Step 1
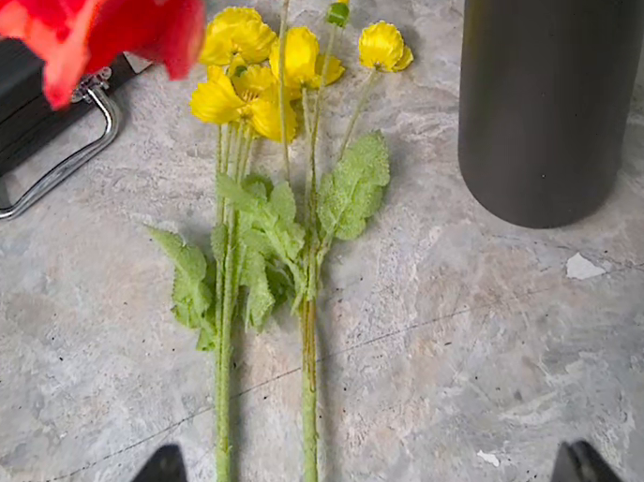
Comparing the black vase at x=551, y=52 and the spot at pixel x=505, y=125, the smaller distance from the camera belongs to the black vase at x=551, y=52.
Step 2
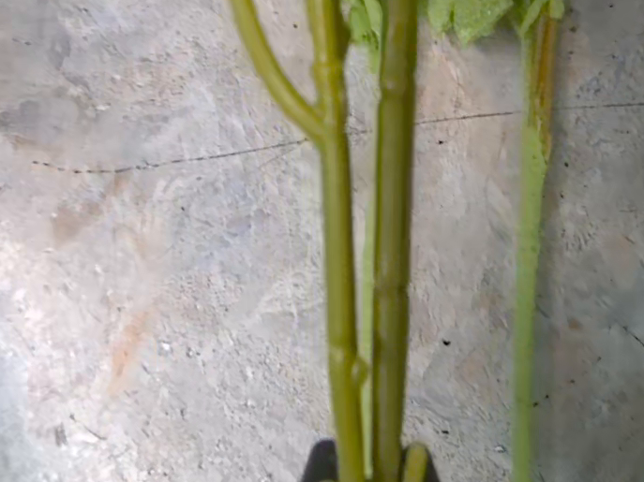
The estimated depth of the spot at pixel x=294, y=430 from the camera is 214 mm.
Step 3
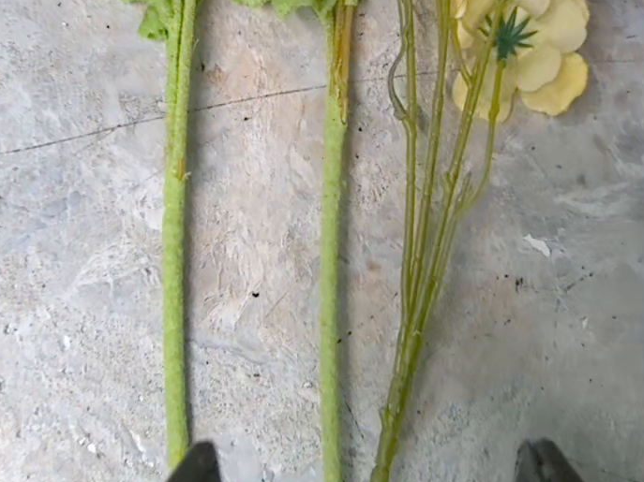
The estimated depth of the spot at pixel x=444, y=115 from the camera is 256 mm.
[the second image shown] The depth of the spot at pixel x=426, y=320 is 216 mm.
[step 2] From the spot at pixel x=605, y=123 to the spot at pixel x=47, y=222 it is 196 mm.
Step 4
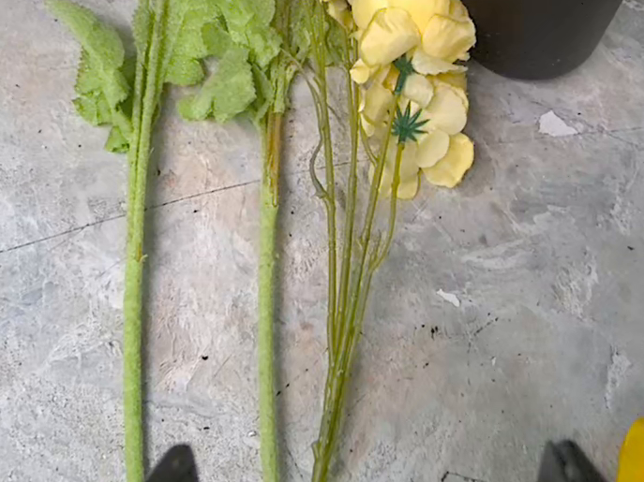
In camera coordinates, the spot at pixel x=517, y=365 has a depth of 296 mm.
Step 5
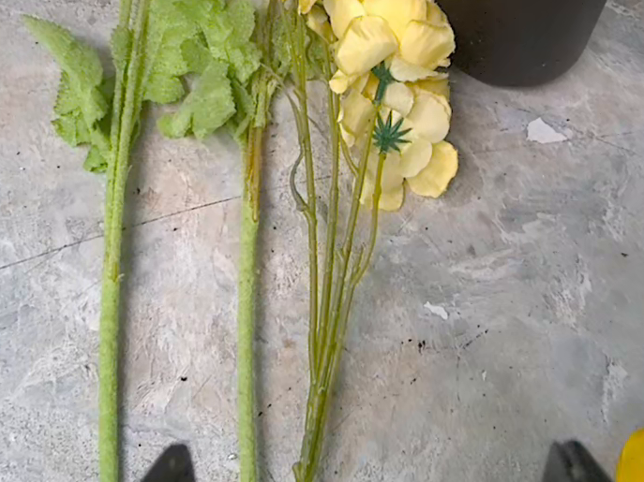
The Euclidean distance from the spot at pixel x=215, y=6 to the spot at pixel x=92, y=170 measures 97 mm.
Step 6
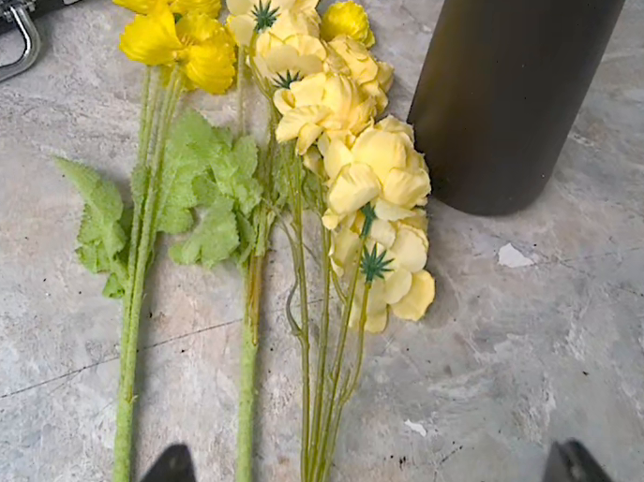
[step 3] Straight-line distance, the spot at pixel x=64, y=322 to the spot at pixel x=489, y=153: 170 mm.
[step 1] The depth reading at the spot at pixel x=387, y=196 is 418 mm.
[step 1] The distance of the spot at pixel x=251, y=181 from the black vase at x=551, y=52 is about 196 mm.
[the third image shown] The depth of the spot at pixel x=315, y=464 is 233 mm.
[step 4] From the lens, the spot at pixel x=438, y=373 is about 291 mm away.
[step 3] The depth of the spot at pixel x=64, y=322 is 231 mm.
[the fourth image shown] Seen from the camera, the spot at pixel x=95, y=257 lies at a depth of 294 mm.
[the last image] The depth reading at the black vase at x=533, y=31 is 283 mm.
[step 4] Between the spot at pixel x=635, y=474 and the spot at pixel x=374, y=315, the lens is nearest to the spot at pixel x=635, y=474.
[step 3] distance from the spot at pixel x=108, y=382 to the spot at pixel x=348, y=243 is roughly 94 mm
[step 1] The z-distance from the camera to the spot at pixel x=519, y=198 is 366 mm.
